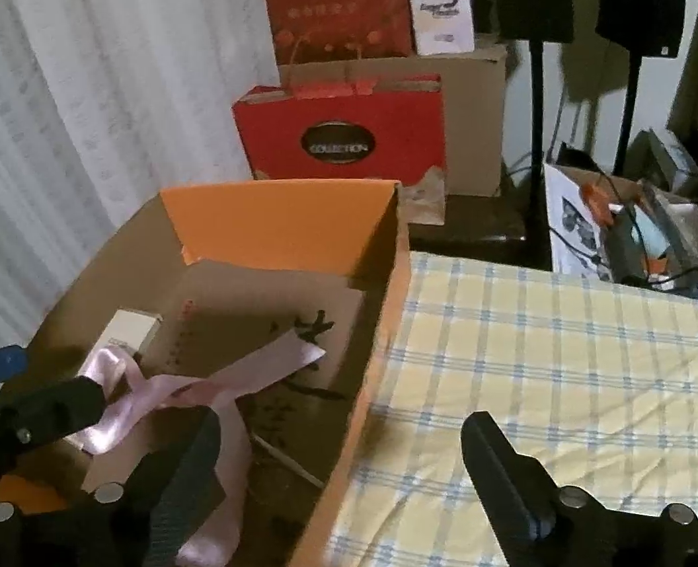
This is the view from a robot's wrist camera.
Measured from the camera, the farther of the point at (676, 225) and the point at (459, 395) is the point at (676, 225).
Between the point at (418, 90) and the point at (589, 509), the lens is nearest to the point at (589, 509).
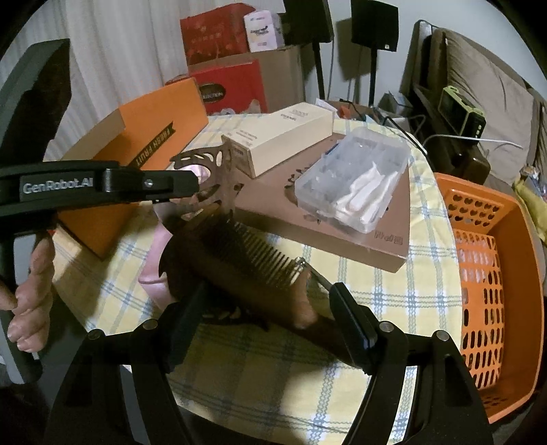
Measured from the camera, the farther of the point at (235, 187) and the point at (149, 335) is the point at (235, 187).
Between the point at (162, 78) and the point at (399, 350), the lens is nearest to the point at (399, 350).
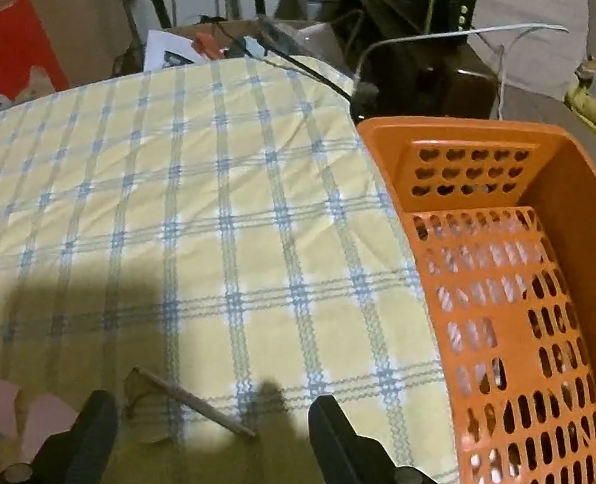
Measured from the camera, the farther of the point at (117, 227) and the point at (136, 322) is the point at (117, 227).
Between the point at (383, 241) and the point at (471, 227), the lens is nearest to the point at (383, 241).
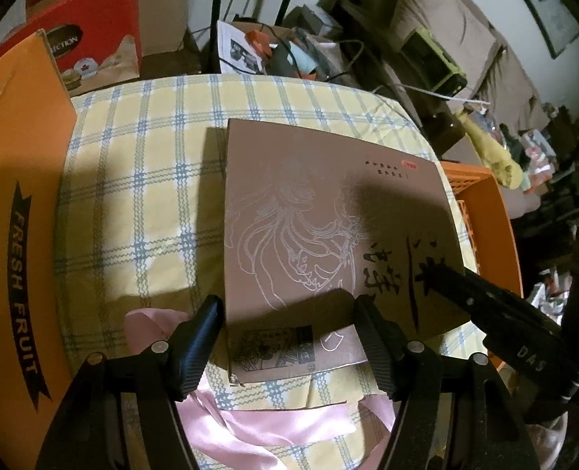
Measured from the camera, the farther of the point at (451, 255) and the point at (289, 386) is the point at (451, 255).
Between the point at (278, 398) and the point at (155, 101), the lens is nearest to the point at (278, 398).
